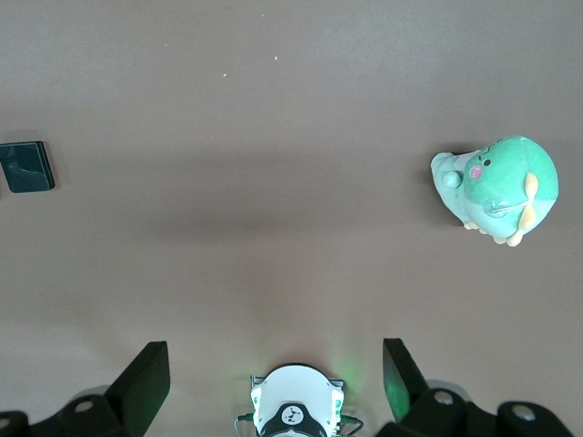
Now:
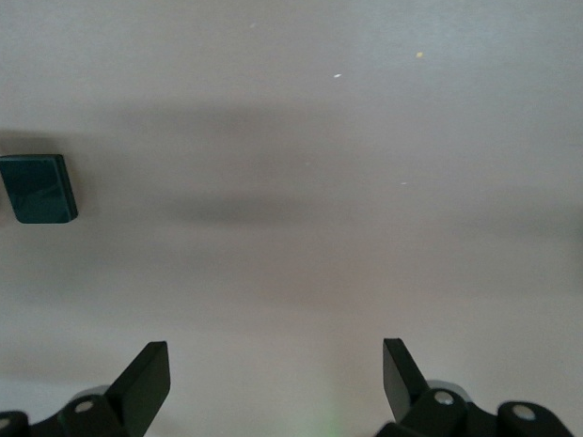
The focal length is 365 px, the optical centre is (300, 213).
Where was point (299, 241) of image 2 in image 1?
[213, 195]
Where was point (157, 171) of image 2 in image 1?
[109, 150]
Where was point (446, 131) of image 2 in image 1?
[301, 110]
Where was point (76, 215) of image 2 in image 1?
[54, 186]
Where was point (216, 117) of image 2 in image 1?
[147, 109]
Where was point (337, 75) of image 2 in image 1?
[223, 76]
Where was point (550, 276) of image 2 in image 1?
[393, 212]
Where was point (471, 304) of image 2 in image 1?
[342, 237]
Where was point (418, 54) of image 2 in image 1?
[274, 60]
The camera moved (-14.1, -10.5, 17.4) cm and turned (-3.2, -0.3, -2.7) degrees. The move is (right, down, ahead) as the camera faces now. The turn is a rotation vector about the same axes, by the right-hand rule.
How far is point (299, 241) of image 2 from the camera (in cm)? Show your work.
In image 1: (213, 195)
Lens distortion: small
With the camera's turn undone = (213, 195) rotated by (3.2, 0.3, 2.7) degrees = (216, 170)
Disparity in x = 216 − 299 = -83 px
Pixels from centre = 216 − 300 = -84 px
Depth = (focal length × move right − pixels from centre × move ahead) ÷ disparity = (365 × (-14.1) − (-84) × 17.4) ÷ (-83) = (-5146.5 − (-1461.6)) ÷ (-83) = -3684.9 ÷ (-83) = 44.4 cm
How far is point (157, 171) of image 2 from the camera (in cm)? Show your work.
In image 1: (109, 150)
Lens distortion: small
With the camera's turn undone = (109, 150) rotated by (3.2, 0.3, 2.7) degrees = (113, 120)
Disparity in y = 120 − 171 = -51 px
Pixels from centre = 120 − 213 = -93 px
Depth = (focal length × move down − pixels from centre × move ahead) ÷ disparity = (365 × (-10.5) − (-93) × 17.4) ÷ (-51) = (-3832.5 − (-1618.2)) ÷ (-51) = -2214.3 ÷ (-51) = 43.4 cm
